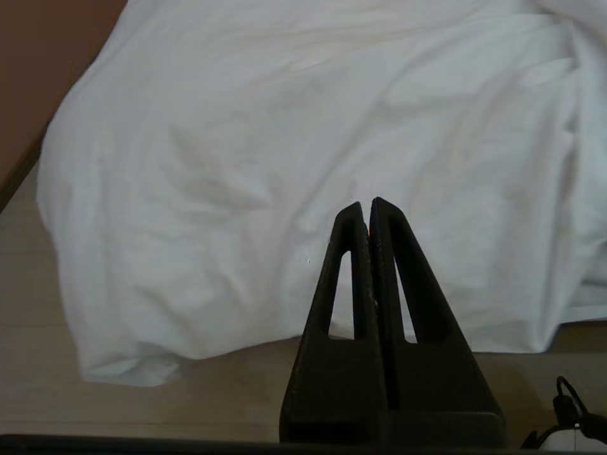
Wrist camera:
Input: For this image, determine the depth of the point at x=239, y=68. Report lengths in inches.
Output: about 13.8 in
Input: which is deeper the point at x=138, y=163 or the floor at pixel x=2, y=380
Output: the floor at pixel x=2, y=380
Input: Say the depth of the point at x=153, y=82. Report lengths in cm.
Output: about 38.1 cm
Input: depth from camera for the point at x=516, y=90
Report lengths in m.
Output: about 0.266 m
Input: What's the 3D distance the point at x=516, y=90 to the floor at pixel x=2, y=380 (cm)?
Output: about 104.1 cm
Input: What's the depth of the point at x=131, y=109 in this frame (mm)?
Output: about 386 mm
